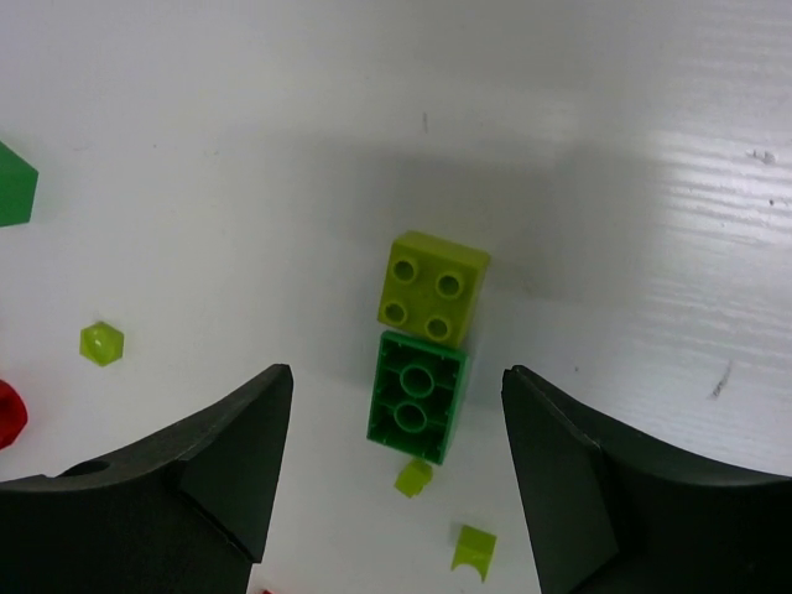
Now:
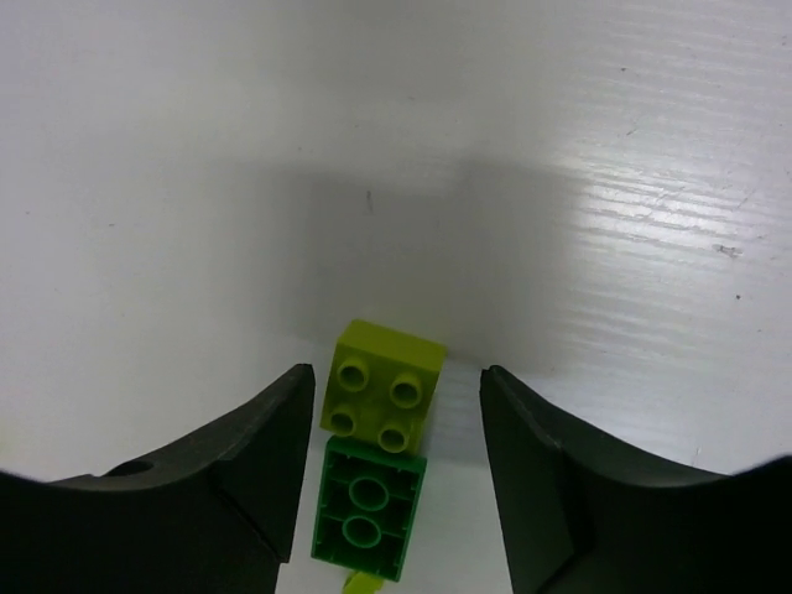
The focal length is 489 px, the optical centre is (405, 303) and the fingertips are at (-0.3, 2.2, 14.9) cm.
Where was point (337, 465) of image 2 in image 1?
[390, 354]
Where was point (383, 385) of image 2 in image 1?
[430, 277]
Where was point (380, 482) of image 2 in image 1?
[427, 370]
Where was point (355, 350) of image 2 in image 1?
[407, 249]
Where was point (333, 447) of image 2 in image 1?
[387, 335]
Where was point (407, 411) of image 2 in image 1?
[451, 302]
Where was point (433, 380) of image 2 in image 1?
[474, 275]
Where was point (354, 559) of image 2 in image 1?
[404, 443]
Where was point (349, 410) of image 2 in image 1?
[401, 301]
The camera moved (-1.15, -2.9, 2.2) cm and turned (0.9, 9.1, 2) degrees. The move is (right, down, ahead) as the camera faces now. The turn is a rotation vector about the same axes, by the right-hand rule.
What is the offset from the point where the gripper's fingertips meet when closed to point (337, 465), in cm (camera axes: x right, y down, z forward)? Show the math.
Match in image 1: (390, 354)
Lens distortion: small
Without the rotation = (390, 354) rotated by (-0.9, -9.1, -2) degrees = (313, 365)
Parallax in y = 365 - 465 = -100 px
Pixels from centre = 365 - 303 = 62 px
Depth = (focal length * move down - pixels from centre * move ahead) / parallax = (489 * (-2.9) - 62 * 2.2) / (-100) = (-1418.1 - 136.4) / (-100) = -1554.5 / (-100) = 15.5 cm
Right of the camera = (x - centre x) * depth / focal length = (337 - 405) * 15.5 / 489 = -2.2 cm
Down from the camera = (y - centre y) * depth / focal length = (465 - 303) * 15.5 / 489 = 5.1 cm
From the fingertips = (right, down, depth) - fingertips = (-2.2, 5.1, 15.5) - (-0.3, 2.2, 14.9) = (-1.9, 2.9, 0.6) cm
Between the fingers? no
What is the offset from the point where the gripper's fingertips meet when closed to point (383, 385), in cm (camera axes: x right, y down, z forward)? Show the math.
Match in image 1: (430, 277)
Lens distortion: small
Without the rotation = (430, 277) rotated by (-0.9, -9.1, -2) degrees = (351, 285)
Parallax in y = 285 - 385 = -100 px
Pixels from centre = 285 - 303 = -18 px
Depth = (focal length * move down - pixels from centre * move ahead) / parallax = (489 * (-2.9) - (-18) * 2.2) / (-100) = (-1418.1 - (-39.6)) / (-100) = -1378.5 / (-100) = 13.8 cm
Right of the camera = (x - centre x) * depth / focal length = (383 - 405) * 13.8 / 489 = -0.6 cm
Down from the camera = (y - centre y) * depth / focal length = (385 - 303) * 13.8 / 489 = 2.3 cm
From the fingertips = (right, down, depth) - fingertips = (-0.6, 2.3, 13.8) - (-0.3, 2.2, 14.9) = (-0.3, 0.1, -1.1) cm
Between the fingers? yes
